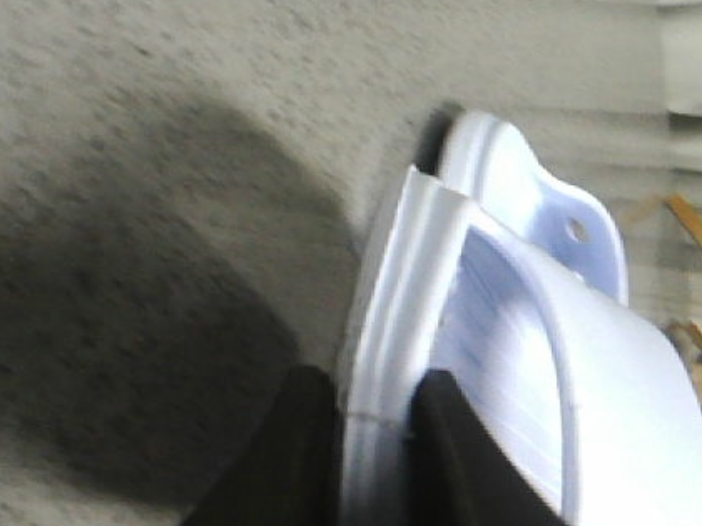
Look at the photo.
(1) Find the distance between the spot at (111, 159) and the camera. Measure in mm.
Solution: about 174 millimetres
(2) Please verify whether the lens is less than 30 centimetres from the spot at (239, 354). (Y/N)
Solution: Y
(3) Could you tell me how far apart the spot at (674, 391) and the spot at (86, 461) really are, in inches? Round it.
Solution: about 5 inches
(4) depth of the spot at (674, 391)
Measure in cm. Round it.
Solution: about 18 centimetres
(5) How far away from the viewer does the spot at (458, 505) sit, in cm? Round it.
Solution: about 8 centimetres
